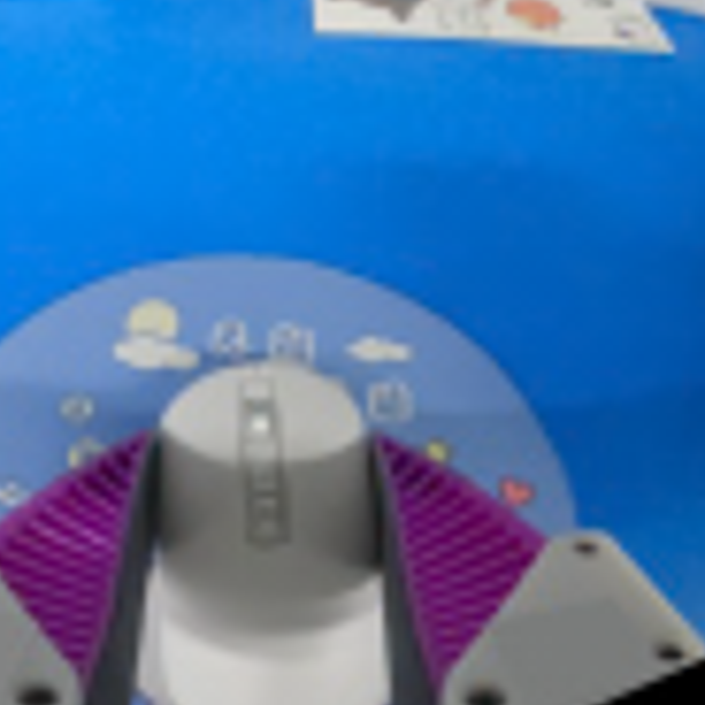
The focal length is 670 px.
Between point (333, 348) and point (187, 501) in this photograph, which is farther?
point (333, 348)

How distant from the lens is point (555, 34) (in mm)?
322

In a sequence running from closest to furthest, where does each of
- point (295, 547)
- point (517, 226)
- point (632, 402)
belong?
point (295, 547)
point (632, 402)
point (517, 226)

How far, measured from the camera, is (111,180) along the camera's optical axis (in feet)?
0.832

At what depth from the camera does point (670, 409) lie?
235 mm

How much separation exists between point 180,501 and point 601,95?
278 mm

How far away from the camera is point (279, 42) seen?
0.981 ft

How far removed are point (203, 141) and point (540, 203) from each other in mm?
146

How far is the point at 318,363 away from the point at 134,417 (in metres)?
0.063

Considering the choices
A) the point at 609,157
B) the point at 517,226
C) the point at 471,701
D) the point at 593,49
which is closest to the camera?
the point at 471,701

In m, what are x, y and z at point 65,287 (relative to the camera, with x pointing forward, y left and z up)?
(0.231, 0.105, 0.021)

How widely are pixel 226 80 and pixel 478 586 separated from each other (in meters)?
0.254

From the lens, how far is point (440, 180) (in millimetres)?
270

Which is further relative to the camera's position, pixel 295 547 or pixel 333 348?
pixel 333 348

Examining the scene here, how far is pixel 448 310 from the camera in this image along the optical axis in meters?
0.245

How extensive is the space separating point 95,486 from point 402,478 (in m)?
0.065

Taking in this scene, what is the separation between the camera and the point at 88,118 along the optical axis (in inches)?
10.49

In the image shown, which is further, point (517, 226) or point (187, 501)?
point (517, 226)

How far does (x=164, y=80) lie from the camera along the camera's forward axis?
0.924 ft

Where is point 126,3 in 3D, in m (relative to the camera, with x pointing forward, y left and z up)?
(0.304, 0.118, 0.181)

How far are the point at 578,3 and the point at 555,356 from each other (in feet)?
0.747

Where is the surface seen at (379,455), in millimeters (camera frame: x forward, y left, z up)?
(158, -7, -25)

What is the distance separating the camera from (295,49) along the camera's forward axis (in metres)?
0.297
